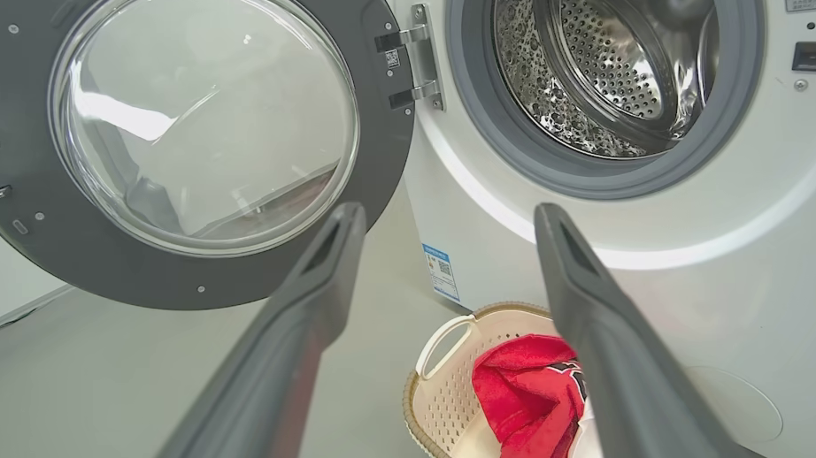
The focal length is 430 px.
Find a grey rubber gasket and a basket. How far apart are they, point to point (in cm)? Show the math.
Grey rubber gasket: pixel (580, 175), depth ≈ 49.8 cm
Basket: pixel (446, 421), depth ≈ 57.2 cm
Offset across the image ≈ 35.4 cm
Depth offset = 57.2 − 49.8 = 7.4 cm
Total distance = √(offset across the image² + depth offset²) = √(35.4² + 7.4²) = 36.2 cm
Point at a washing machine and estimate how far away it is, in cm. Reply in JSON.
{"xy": [753, 60], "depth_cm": 33.6}
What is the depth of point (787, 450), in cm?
46.1
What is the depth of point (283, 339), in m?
0.074
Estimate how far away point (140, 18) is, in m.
0.393
